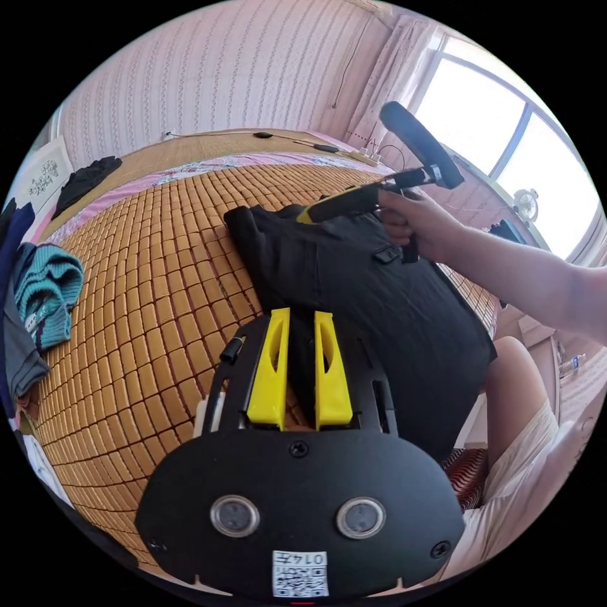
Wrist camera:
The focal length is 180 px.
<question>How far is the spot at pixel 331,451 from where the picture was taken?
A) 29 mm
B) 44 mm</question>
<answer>B</answer>
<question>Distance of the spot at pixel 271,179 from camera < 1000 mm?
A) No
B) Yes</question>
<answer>B</answer>
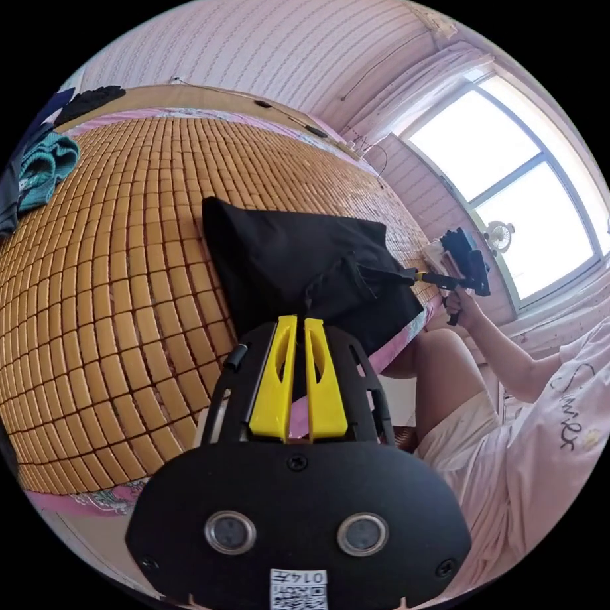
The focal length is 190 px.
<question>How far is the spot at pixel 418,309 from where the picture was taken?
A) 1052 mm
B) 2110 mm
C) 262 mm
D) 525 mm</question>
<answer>D</answer>
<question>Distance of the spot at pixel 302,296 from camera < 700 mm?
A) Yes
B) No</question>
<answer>A</answer>
